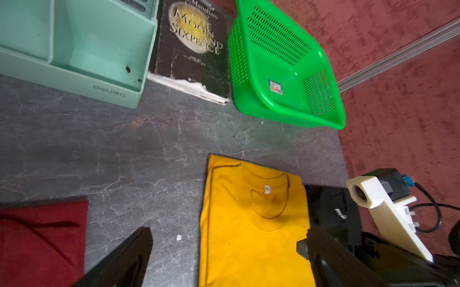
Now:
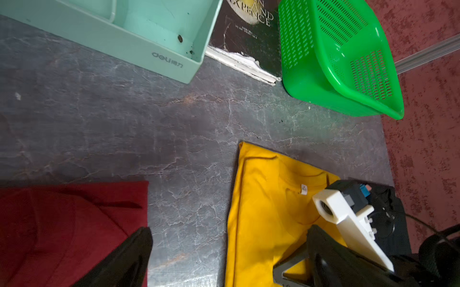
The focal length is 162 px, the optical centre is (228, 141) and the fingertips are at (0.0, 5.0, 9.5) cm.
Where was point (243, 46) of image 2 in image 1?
[191, 73]
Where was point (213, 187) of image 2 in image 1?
[159, 202]
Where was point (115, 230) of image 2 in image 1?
[48, 250]
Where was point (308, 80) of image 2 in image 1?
[253, 101]
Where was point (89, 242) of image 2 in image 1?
[19, 263]
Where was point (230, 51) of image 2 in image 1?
[177, 78]
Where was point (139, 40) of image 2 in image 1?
[77, 76]
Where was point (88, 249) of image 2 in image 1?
[17, 269]
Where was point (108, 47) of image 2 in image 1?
[50, 82]
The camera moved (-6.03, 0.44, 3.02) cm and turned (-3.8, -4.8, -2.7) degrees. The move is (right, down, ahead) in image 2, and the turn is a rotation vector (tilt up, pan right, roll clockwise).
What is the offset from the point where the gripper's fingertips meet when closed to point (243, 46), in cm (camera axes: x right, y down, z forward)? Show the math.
Same point in image 1: (191, 73)
Lens distortion: small
Without the rotation = (191, 73) rotated by (3.8, 4.8, 2.7) degrees = (208, 60)
Disparity in x = 208 - 243 = -35 px
Pixels from centre = 208 - 228 = -20 px
Depth = (focal length * move right - pixels from centre * move ahead) / disparity = (162 * (-6.03) - (-20) * 3.02) / (-35) = (-976.86 - (-60.4)) / (-35) = -916.46 / (-35) = 26.2 cm
Right of the camera ≈ 2.5 cm
Down from the camera ≈ -14.5 cm
From the fingertips = (right, down, depth) - fingertips = (2.5, -14.5, 26.2) - (0.0, 5.0, 9.5) = (2.5, -19.5, 16.7) cm
If I closed now, would that point be between the fingertips? no
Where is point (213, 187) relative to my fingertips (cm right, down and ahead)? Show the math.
Same point in image 1: (159, 202)
Lens distortion: small
Without the rotation = (159, 202) rotated by (3.8, 4.8, 2.7) degrees = (173, 186)
Disparity in x = 173 - 213 = -40 px
Pixels from centre = 173 - 228 = -55 px
Depth = (focal length * move right - pixels from centre * move ahead) / disparity = (162 * (-6.03) - (-55) * 3.02) / (-40) = (-976.86 - (-166.1)) / (-40) = -810.76 / (-40) = 20.3 cm
Right of the camera ≈ -1.9 cm
Down from the camera ≈ 5.4 cm
From the fingertips = (right, down, depth) - fingertips = (-1.9, 5.4, 20.3) - (0.0, 5.0, 9.5) = (-1.9, 0.4, 10.8) cm
If I closed now, would that point be between the fingertips? no
